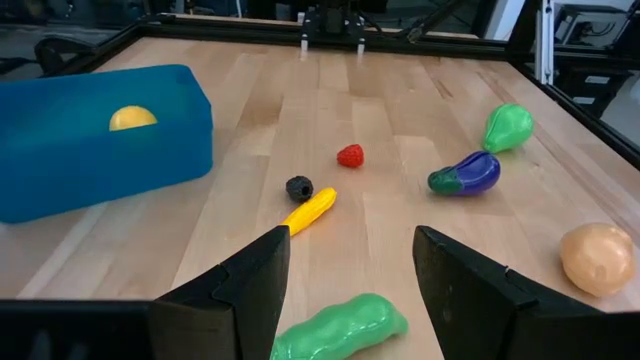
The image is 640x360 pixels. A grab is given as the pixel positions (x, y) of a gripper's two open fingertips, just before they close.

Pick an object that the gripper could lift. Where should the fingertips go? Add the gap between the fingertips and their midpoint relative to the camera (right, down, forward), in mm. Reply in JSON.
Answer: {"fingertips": [[315, 161], [383, 160]], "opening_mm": 71, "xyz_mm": [28, -23, 334]}

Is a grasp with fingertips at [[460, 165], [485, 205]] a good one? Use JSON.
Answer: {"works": true}

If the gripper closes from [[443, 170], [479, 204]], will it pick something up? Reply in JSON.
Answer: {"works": true}

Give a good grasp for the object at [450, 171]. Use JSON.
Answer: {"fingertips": [[438, 164], [488, 212]]}

